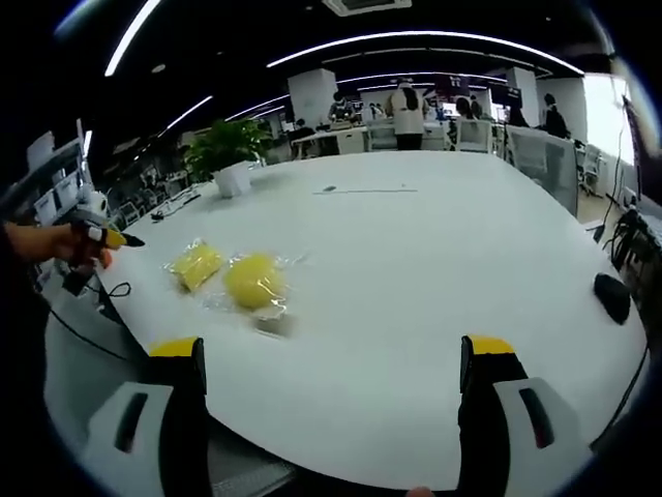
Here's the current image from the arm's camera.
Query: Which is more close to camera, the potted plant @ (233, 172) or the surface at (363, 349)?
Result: the surface at (363, 349)
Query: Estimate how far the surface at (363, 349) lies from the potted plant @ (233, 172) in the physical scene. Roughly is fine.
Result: ~80 cm
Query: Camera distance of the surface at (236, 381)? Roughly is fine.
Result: ~18 cm
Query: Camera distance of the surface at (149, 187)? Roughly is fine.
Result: ~400 cm
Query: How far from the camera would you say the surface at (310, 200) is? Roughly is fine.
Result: ~59 cm
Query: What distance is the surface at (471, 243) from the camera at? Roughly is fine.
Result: ~30 cm
